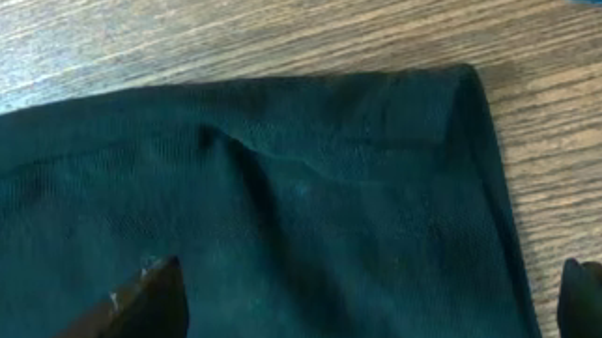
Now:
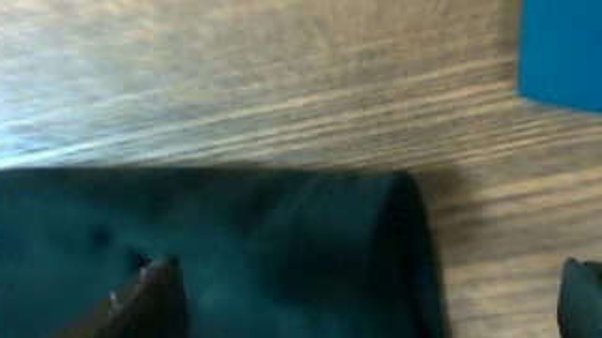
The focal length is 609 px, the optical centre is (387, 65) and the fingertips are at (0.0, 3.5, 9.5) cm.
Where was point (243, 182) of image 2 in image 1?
[328, 83]
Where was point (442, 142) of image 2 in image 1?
[496, 42]
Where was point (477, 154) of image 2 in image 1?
[528, 49]
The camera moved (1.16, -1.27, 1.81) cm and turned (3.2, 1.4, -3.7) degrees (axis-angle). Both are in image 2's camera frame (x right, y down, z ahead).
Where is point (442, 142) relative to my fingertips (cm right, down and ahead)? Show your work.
In image 1: (496, 42)
Lens distortion: small
With the camera's turn undone = (496, 42) rotated by (-3.2, -1.4, 3.7) degrees = (481, 83)
Disparity in y = 83 - 142 = -59 px
Pixels from centre = 83 - 65 = 18 px
Depth = (focal length * move down - pixels from centre * move ahead) / disparity = (609 * (-1.27) - 18 * 1.81) / (-59) = (-773.43 - 32.58) / (-59) = -806.01 / (-59) = 13.7 cm
Right of the camera = (x - centre x) * depth / focal length = (442 - 387) * 13.7 / 609 = 1.2 cm
Down from the camera = (y - centre y) * depth / focal length = (142 - 65) * 13.7 / 609 = 1.7 cm
From the fingertips = (right, down, depth) - fingertips = (1.2, 1.7, 13.7) - (0.0, 3.5, 9.5) = (1.2, -1.8, 4.2) cm
Between the fingers? no
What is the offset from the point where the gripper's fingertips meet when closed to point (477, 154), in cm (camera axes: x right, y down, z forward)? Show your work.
In image 1: (528, 49)
Lens distortion: small
With the camera's turn undone = (528, 49) rotated by (-3.2, -1.4, 3.7) degrees = (512, 92)
Disparity in y = 92 - 154 = -62 px
Pixels from centre = 92 - 65 = 27 px
Depth = (focal length * move down - pixels from centre * move ahead) / disparity = (609 * (-1.27) - 27 * 1.81) / (-62) = (-773.43 - 48.87) / (-62) = -822.3 / (-62) = 13.3 cm
Right of the camera = (x - centre x) * depth / focal length = (477 - 387) * 13.3 / 609 = 2.0 cm
Down from the camera = (y - centre y) * depth / focal length = (154 - 65) * 13.3 / 609 = 1.9 cm
From the fingertips = (right, down, depth) - fingertips = (2.0, 1.9, 13.3) - (0.0, 3.5, 9.5) = (2.0, -1.6, 3.8) cm
Between the fingers? no
